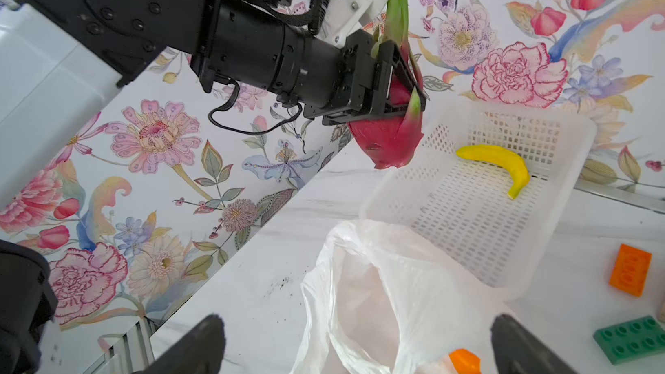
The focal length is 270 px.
**how much do we shift the wrist sideways to center the fingers on the magenta dragon fruit near (385,141)
Report lengths in centimetres. Answer in a sentence.**
In the left-right direction, the magenta dragon fruit near (385,141) is displaced from the claw by 3.8 centimeters to the right.

**find the forward offset of the magenta dragon fruit near (385,141) from the fingertips along the tool axis
Report lengths in centimetres. Answer in a sentence.**
The axial distance from the jaws to the magenta dragon fruit near (385,141) is 21.9 centimeters.

